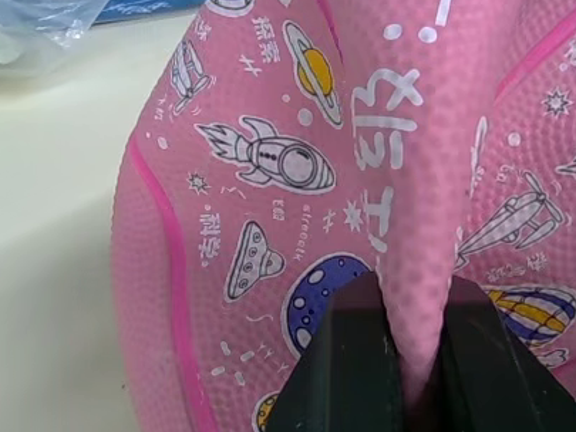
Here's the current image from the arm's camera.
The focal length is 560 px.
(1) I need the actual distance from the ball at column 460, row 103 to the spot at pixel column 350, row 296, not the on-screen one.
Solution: Approximately 29 millimetres.
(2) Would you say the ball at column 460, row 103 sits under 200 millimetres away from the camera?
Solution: Yes.
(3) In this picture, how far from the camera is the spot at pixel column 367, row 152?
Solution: Approximately 75 millimetres.
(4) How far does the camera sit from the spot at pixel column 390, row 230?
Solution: Approximately 70 millimetres.
